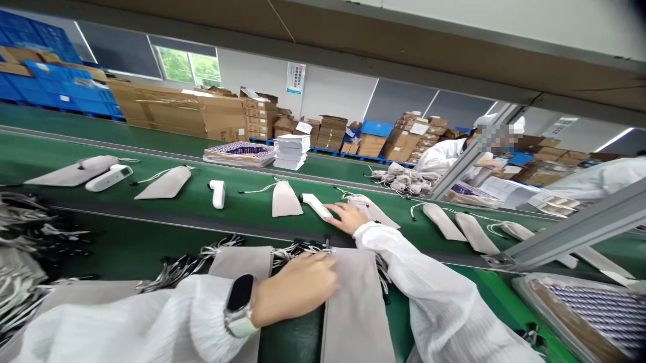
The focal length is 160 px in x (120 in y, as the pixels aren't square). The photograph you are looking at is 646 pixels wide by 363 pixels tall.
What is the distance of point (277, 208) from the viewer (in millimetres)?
427

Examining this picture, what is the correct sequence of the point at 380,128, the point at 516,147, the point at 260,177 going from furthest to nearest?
the point at 516,147, the point at 380,128, the point at 260,177

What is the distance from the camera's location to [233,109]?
1.126m

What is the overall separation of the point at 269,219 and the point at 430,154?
3.357 feet

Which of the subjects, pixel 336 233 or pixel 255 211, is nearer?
pixel 336 233

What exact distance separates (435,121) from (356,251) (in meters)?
3.634

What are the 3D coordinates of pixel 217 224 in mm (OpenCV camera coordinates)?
(-247, 123, 352)

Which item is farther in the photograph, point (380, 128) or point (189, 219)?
point (380, 128)

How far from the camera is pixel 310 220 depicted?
41.3 cm

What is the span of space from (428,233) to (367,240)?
0.280 metres

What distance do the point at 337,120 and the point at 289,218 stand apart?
115.92 inches

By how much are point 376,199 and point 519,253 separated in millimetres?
377

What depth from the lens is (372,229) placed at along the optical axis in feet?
1.019

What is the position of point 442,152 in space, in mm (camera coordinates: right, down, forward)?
(689, -240, 942)

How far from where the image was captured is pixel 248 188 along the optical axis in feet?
1.710

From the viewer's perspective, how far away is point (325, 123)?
2.954 metres

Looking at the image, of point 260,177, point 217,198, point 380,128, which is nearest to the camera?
point 217,198

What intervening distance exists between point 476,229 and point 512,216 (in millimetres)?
391

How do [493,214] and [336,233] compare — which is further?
[493,214]

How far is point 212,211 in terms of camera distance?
0.395 m

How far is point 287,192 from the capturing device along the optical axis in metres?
0.482

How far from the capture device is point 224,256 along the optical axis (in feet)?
0.802

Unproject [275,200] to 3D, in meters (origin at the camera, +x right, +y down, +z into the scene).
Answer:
(-0.149, 0.068, 0.454)
